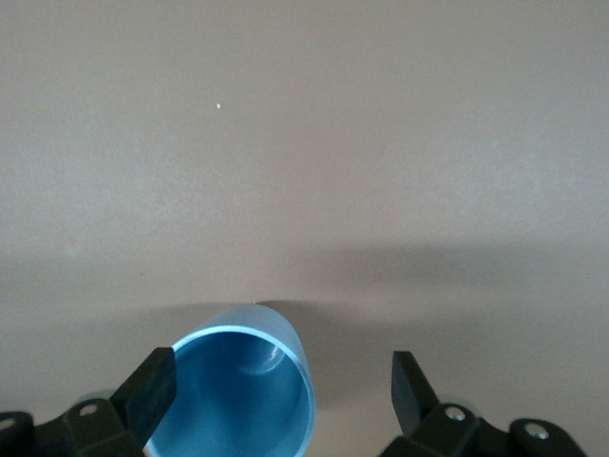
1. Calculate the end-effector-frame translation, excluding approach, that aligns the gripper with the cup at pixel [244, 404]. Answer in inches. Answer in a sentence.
The planar move that aligns the end effector with the cup at pixel [244, 404] is 1.2 inches left and 2.1 inches down.
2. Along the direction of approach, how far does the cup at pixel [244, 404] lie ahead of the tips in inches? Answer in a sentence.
Depth-wise, along the approach, the cup at pixel [244, 404] lies in front of the fingers by 2.5 inches.
